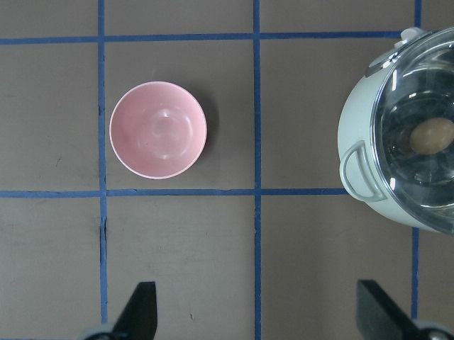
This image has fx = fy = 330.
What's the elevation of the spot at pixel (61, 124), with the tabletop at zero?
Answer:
0 in
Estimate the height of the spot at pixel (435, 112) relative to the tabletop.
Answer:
2 in
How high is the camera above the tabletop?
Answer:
20 in
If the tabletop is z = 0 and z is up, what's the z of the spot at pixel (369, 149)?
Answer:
5 in
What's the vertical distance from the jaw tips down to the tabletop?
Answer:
14 in
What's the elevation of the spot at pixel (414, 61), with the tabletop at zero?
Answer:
5 in
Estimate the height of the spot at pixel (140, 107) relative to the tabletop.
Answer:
1 in
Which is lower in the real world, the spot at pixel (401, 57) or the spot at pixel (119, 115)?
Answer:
The spot at pixel (119, 115)
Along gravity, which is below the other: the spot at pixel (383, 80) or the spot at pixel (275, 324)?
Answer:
The spot at pixel (275, 324)
